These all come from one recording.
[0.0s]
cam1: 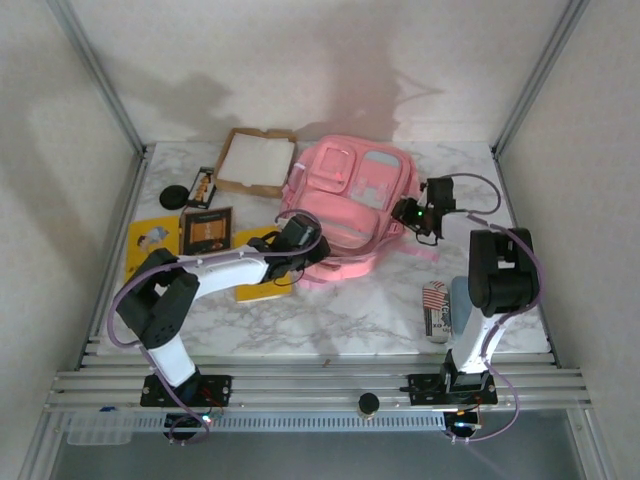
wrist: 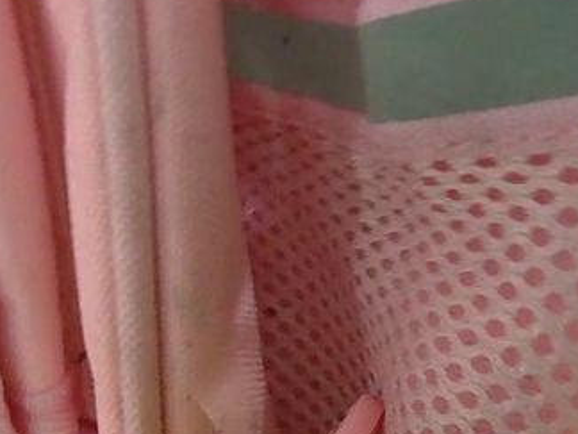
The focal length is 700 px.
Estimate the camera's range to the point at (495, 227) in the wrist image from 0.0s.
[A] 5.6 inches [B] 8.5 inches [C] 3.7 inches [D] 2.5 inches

[D] 2.5 inches

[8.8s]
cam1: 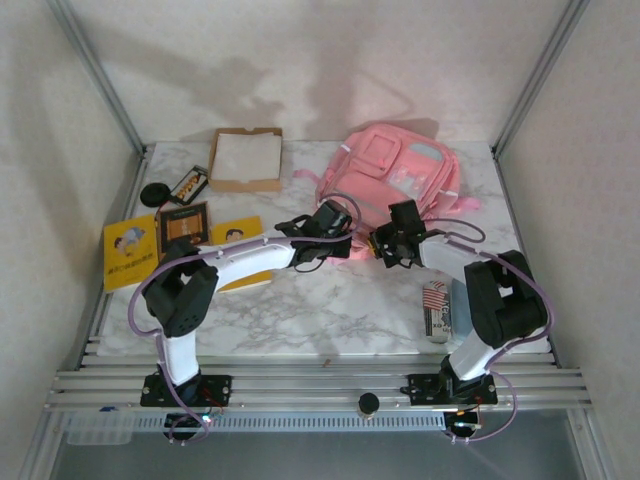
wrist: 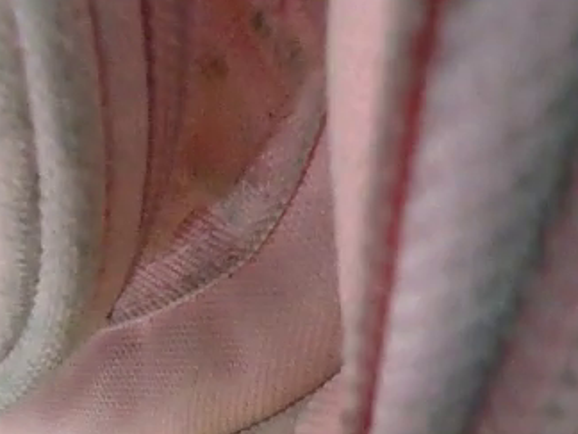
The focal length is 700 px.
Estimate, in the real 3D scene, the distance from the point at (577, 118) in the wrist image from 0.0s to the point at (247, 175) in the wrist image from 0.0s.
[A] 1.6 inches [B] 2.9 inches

[A] 1.6 inches

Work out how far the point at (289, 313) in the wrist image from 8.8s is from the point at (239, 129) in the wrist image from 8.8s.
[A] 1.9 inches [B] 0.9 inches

[B] 0.9 inches

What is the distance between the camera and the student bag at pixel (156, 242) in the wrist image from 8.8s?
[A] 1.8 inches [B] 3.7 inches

[B] 3.7 inches

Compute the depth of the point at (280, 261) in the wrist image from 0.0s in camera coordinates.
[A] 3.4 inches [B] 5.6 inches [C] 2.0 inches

[A] 3.4 inches

